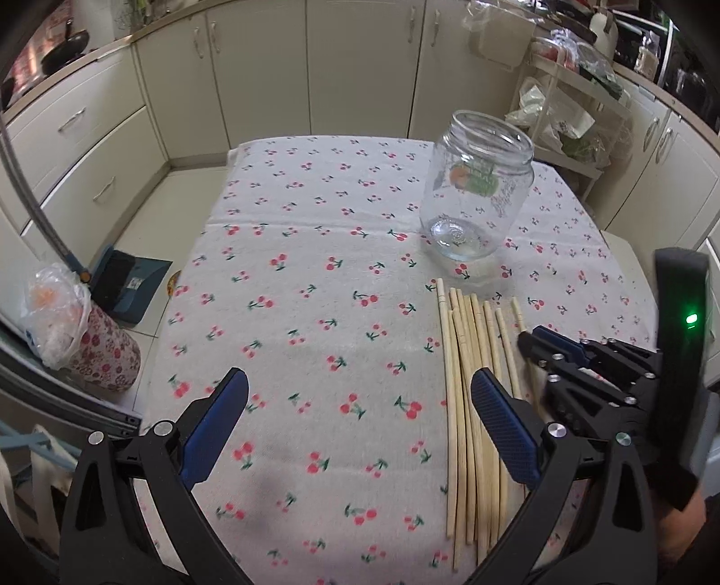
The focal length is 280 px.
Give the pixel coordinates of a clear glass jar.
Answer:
(477, 198)

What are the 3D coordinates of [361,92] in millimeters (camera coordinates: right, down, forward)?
(10, -700, 790)

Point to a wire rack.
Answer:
[583,84]

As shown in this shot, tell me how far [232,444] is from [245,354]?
0.06 m

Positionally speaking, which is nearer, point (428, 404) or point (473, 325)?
point (428, 404)

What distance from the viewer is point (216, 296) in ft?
0.67

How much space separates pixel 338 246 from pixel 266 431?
0.16 metres

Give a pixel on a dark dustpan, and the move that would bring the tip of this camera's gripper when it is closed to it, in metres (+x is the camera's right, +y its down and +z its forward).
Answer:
(131, 288), offset (-0.684, -0.048, 0.500)

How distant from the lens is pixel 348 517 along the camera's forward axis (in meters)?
0.12

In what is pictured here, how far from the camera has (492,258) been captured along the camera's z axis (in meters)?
0.24

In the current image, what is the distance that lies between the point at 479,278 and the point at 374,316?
10.4 cm

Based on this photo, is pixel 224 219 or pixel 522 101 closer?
pixel 224 219

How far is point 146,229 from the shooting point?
851mm

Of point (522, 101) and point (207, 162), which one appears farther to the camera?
point (207, 162)

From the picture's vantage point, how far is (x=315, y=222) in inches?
10.11

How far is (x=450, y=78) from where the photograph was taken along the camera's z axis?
0.69m

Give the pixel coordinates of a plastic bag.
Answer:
(56, 318)

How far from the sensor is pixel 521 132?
0.16 metres

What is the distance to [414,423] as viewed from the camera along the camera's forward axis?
162mm

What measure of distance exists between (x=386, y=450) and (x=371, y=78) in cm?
101.3

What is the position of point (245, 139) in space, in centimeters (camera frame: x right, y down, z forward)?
(-47.3, -64.4, 96.7)

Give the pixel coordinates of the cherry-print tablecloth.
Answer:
[315,270]
